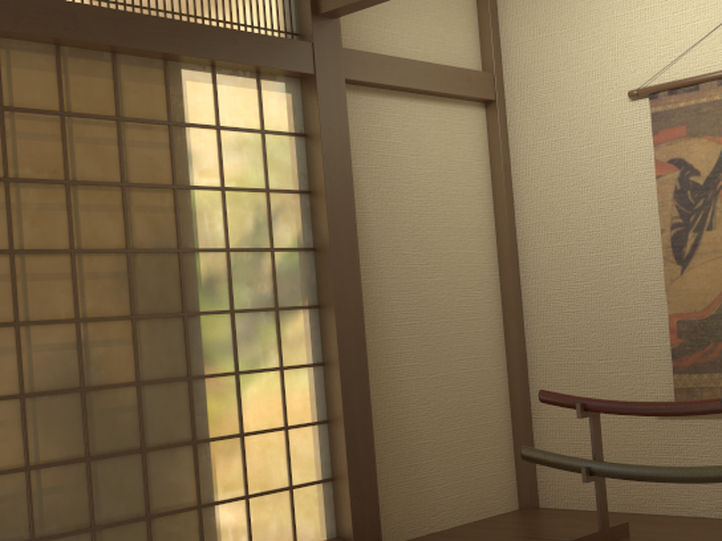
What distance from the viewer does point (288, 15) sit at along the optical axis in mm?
5149

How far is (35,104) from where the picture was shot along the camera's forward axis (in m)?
4.10

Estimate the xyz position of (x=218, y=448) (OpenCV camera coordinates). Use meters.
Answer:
(-0.56, 0.71, 4.60)

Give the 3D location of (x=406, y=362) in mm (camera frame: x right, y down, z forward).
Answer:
(210, 430, 5514)

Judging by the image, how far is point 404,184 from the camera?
562cm

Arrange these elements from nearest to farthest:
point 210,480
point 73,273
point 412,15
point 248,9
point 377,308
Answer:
1. point 73,273
2. point 210,480
3. point 248,9
4. point 377,308
5. point 412,15

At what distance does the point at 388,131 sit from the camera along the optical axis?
5.57 m

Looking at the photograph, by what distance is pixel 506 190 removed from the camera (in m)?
6.13

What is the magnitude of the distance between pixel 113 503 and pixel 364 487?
4.22 ft

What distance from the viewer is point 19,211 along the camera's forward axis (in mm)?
4007

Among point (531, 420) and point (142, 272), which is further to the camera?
point (531, 420)

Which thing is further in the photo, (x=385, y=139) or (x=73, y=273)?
(x=385, y=139)

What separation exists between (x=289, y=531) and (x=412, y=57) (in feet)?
7.72

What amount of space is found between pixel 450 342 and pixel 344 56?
58.6 inches

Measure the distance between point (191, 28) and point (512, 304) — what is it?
236cm

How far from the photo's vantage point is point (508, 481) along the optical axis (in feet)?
19.8

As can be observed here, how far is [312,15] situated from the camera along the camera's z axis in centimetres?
512

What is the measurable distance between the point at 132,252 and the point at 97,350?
15.9 inches

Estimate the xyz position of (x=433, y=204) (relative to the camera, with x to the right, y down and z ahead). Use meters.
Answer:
(0.34, -0.32, 5.78)

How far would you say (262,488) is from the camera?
476 centimetres

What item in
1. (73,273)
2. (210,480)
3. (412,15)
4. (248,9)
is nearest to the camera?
(73,273)

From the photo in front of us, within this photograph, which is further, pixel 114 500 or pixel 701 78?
pixel 701 78

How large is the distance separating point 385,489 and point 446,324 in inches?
35.8
